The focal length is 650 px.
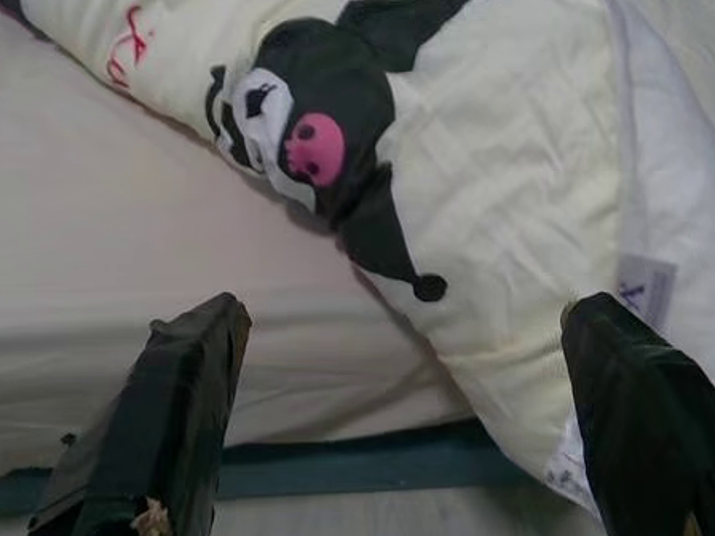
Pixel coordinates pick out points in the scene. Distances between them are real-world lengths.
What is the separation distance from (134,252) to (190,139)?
9.4cm

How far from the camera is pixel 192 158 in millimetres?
446

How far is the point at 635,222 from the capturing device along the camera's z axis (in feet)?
1.02

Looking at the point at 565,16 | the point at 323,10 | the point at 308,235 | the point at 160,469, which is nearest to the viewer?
the point at 160,469

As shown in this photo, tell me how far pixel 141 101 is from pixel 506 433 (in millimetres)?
331

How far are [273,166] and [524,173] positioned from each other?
14.1 cm

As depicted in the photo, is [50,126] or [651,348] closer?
[651,348]

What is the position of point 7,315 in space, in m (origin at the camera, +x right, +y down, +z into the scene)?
(-0.219, 0.029, 0.398)

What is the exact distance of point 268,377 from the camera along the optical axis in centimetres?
43.1

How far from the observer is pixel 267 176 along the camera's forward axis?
1.283 ft

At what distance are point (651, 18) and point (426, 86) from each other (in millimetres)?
234

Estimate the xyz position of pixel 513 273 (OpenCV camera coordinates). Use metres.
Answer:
(0.075, 0.003, 0.312)

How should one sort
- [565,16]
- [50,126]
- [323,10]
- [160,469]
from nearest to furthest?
[160,469] → [565,16] → [323,10] → [50,126]

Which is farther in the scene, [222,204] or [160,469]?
[222,204]

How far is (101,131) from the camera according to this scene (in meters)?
0.46

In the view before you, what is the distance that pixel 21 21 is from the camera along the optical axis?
0.52m

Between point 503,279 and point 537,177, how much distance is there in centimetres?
5.1

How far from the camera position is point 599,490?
0.09 meters

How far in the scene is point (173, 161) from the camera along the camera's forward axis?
1.461 feet

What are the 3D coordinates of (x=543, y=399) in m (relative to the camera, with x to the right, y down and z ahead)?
(0.093, 0.066, 0.327)

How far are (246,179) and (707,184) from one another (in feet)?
0.90

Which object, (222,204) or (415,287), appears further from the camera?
(222,204)

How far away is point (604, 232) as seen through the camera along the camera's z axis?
305 mm
